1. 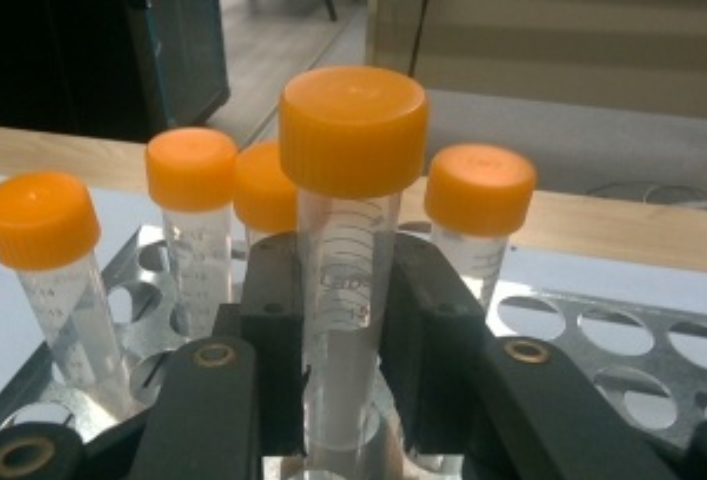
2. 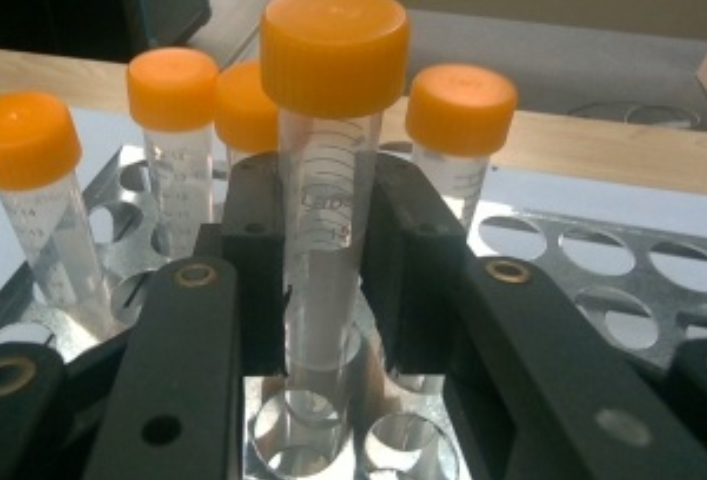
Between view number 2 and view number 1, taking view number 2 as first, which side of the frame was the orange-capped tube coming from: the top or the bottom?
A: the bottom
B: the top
B
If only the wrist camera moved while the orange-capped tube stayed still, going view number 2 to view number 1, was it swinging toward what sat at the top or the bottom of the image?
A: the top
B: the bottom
A
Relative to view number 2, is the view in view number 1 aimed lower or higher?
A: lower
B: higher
B
